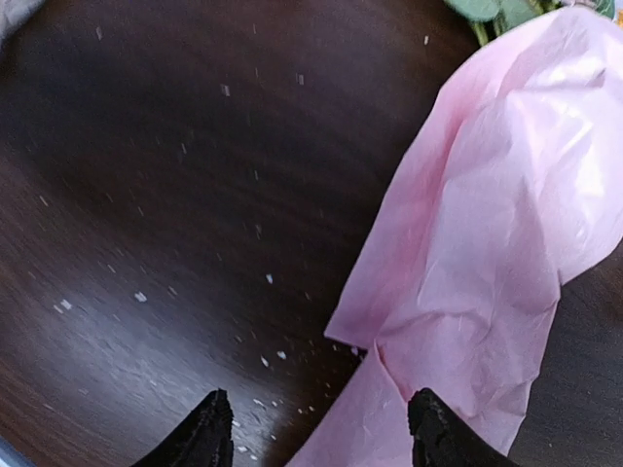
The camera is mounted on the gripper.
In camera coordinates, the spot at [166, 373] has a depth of 6.1 inches.
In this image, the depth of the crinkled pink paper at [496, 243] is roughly 5.4 inches.
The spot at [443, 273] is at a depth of 5.7 inches.
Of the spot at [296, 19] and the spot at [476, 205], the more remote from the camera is the spot at [296, 19].
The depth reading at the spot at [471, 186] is 5.6 inches.
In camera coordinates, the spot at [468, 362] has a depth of 5.4 inches.
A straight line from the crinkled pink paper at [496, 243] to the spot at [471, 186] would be 1.2 inches long.
